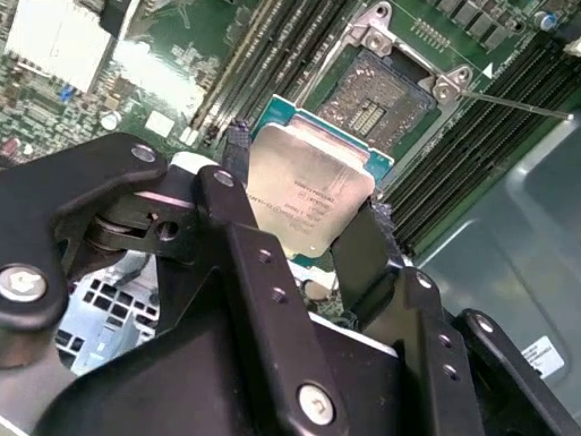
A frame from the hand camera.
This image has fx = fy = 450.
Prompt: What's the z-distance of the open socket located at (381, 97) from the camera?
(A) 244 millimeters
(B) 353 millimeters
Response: (A)

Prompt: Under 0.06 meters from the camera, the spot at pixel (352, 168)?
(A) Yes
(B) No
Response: (B)

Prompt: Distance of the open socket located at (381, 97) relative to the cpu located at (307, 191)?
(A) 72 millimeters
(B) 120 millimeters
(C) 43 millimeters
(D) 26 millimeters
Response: (B)

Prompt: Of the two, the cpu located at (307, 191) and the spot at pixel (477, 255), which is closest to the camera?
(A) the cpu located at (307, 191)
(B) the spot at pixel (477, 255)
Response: (A)

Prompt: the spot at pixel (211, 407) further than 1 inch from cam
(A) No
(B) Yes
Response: (B)

